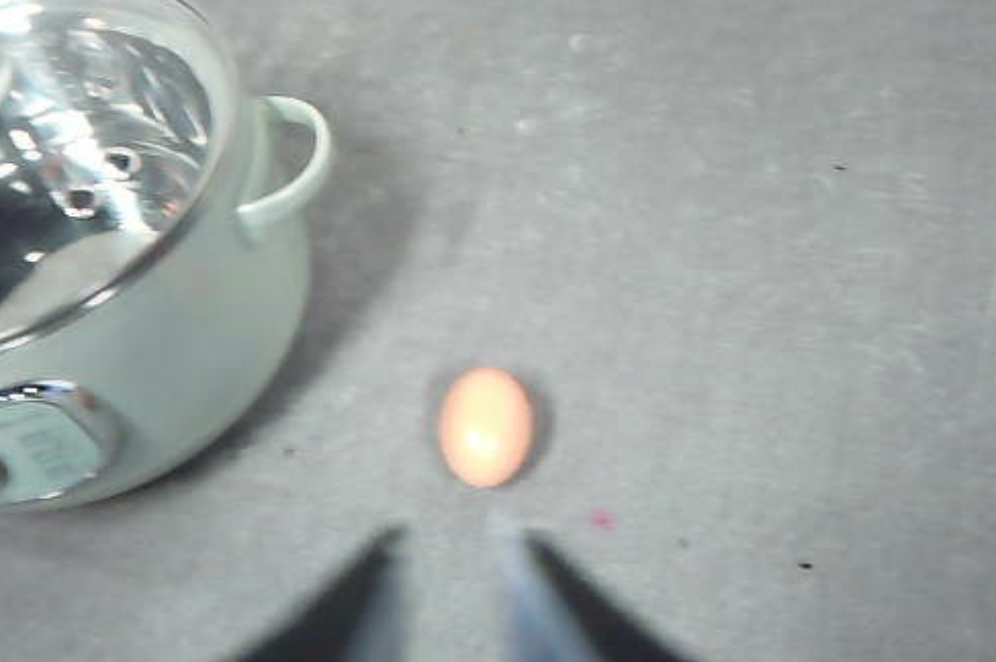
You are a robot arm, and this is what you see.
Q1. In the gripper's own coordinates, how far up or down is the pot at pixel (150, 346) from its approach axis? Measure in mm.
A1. down: 57

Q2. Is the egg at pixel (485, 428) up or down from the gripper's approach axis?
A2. down

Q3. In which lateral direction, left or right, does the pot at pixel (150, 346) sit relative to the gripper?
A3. left

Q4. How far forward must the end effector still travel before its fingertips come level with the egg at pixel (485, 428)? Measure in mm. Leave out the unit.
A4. 262

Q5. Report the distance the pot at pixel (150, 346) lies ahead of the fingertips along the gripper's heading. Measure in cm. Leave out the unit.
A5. 23.9

